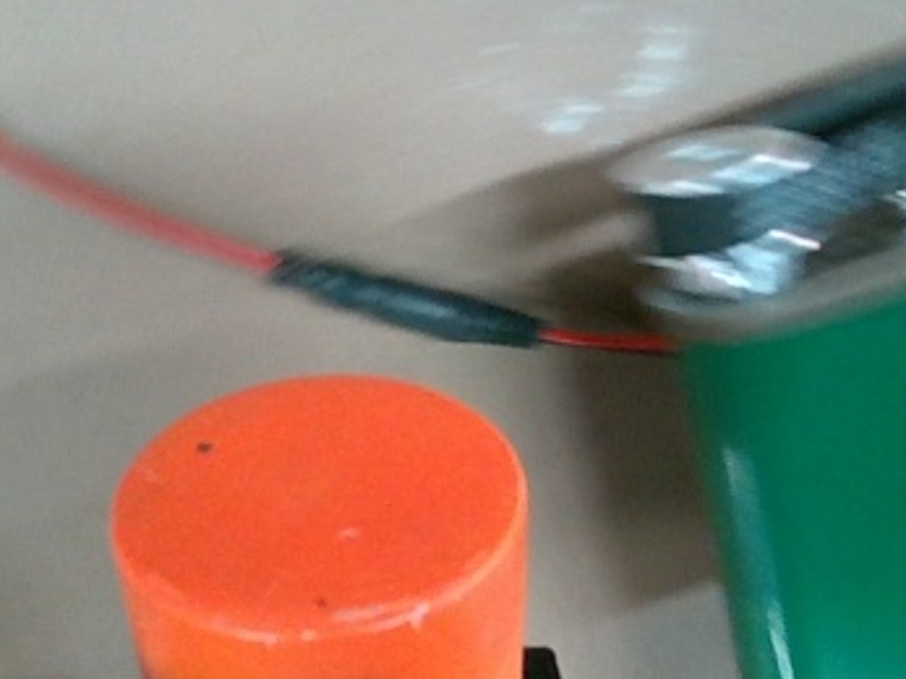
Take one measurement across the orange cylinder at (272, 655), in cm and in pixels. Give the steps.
True size ≈ 4.4 cm
Edge pixels: (139, 655), (520, 655)
Size in pixels = 520 - 139 = 381 px
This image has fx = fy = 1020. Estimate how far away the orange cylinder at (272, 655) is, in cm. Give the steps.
Depth = focal length × true size / size in pixels = 1020 × 4.4 / 381 = 11.8 cm
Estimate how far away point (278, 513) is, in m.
0.12
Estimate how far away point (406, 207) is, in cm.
21.7
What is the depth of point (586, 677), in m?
0.27
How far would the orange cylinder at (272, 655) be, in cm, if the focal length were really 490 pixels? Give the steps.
Depth = focal length × true size / size in pixels = 490 × 4.4 / 381 = 5.7 cm
